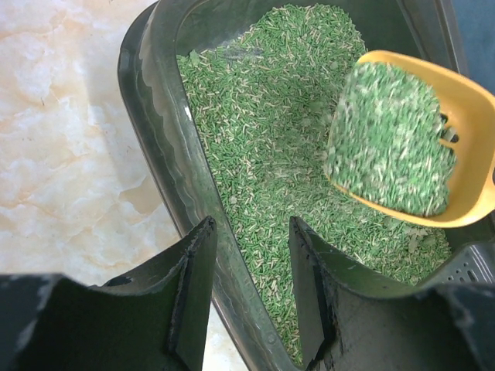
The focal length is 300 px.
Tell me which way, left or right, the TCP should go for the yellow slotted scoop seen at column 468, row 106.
Right.

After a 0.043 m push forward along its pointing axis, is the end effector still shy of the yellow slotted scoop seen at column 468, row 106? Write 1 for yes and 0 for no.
1

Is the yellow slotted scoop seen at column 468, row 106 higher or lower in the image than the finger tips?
Higher.

